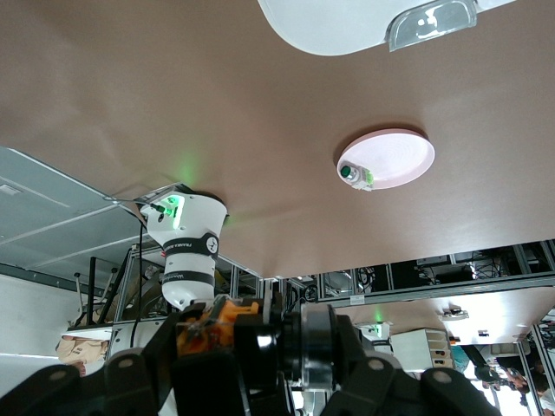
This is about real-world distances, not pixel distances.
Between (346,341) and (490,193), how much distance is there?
804 millimetres

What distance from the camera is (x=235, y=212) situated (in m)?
0.876

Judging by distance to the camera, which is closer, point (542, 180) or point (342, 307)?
point (542, 180)

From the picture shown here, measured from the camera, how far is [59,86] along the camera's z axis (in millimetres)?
502

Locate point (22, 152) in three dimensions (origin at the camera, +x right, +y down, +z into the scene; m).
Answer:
(-0.499, -0.115, 0.644)

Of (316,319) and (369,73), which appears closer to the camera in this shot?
(316,319)

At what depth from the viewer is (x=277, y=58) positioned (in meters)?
0.460

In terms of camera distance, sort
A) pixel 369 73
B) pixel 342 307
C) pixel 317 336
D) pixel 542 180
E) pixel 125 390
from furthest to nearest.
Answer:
pixel 342 307 > pixel 542 180 > pixel 369 73 > pixel 317 336 > pixel 125 390

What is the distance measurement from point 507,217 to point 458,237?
0.158 meters

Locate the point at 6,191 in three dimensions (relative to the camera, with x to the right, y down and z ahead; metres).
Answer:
(-1.995, -0.150, 2.427)

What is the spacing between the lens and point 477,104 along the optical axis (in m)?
0.532

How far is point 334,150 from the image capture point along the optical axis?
64.2 centimetres

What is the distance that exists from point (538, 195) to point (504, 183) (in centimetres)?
12.3

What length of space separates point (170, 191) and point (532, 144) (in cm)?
73.9

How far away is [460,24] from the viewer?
253 millimetres

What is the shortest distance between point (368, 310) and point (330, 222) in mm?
1233

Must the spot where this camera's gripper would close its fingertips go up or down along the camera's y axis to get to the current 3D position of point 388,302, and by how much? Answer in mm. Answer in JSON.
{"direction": "down", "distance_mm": 429}

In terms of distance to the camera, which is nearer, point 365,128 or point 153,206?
point 365,128

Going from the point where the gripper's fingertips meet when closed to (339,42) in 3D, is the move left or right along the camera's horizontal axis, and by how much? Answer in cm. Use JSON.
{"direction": "right", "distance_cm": 5.9}

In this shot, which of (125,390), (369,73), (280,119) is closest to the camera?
(125,390)

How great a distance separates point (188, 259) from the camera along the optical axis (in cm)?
73.1

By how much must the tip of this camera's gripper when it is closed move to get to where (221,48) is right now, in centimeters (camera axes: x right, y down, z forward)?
(-6.8, -28.0, 28.2)

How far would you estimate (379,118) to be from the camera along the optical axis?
0.562 metres

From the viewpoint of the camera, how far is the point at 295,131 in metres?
0.594

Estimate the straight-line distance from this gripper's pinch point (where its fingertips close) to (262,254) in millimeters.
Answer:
991

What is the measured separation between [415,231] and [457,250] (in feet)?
0.778

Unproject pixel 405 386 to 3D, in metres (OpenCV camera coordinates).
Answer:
(0.040, 0.056, 0.107)
